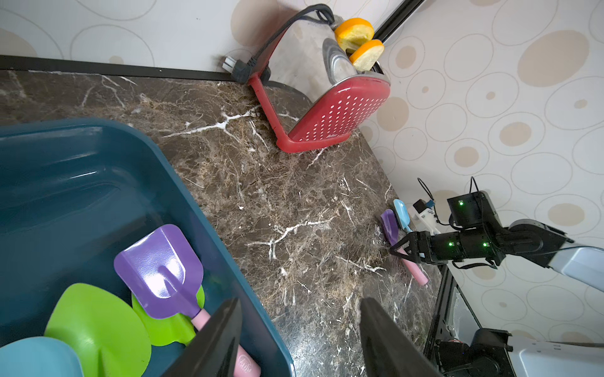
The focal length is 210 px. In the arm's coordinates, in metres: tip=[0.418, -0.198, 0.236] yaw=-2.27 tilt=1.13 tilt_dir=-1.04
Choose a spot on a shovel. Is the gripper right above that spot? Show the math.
Shovel: at (158, 266)
Spot straight below the gripper: (193, 319)
Offset right in the picture ≈ -0.050 m
Offset up in the picture ≈ 0.047 m
Picture right, in the arm's axes = (cos(yaw), sin(yaw)) = (cos(-2.27), sin(-2.27)) = (-0.644, -0.765)
Picture up, in the arm's axes = (-sin(yaw), cos(yaw)) = (0.765, -0.644)
Move = offset right × picture right + offset up × picture up = -0.050 × (-0.644, -0.765) + 0.047 × (0.765, -0.644) = (0.068, 0.008) m
New position = tip + move = (0.418, -0.198) + (0.068, 0.008) = (0.486, -0.190) m
Distance to move = √(0.068² + 0.008²) = 0.068 m
Lined up (within 0.02 m)? 0.068 ≥ 0.02, so no
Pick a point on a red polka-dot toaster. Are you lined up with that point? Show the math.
Red polka-dot toaster: at (317, 98)
Spot straight below the gripper: (193, 319)
Offset right in the picture ≈ 0.097 m
Offset up in the picture ≈ 0.305 m
Picture right, in the arm's axes = (cos(yaw), sin(yaw)) = (cos(-2.27), sin(-2.27)) = (-0.644, -0.765)
Picture up, in the arm's axes = (-sin(yaw), cos(yaw)) = (0.765, -0.644)
Move = offset right × picture right + offset up × picture up = 0.097 × (-0.644, -0.765) + 0.305 × (0.765, -0.644) = (0.171, -0.271) m
New position = tip + move = (0.418, -0.198) + (0.171, -0.271) = (0.589, -0.469) m
Distance to move = √(0.171² + (-0.271)²) = 0.320 m
Lined up (within 0.02 m)? 0.320 ≥ 0.02, so no
